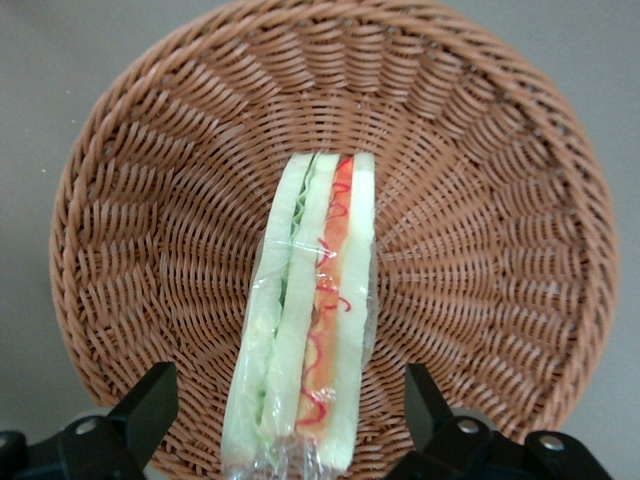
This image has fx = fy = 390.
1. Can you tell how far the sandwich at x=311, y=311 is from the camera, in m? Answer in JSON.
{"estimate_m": 0.161}
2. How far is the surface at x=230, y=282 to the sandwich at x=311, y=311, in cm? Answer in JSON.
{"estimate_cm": 9.9}
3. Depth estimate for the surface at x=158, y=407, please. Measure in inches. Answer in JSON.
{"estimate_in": 5.2}
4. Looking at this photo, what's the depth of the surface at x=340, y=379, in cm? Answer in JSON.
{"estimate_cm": 14.9}
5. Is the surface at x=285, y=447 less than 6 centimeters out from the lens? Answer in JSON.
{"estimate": false}
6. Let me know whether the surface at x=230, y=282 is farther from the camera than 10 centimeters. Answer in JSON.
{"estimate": true}
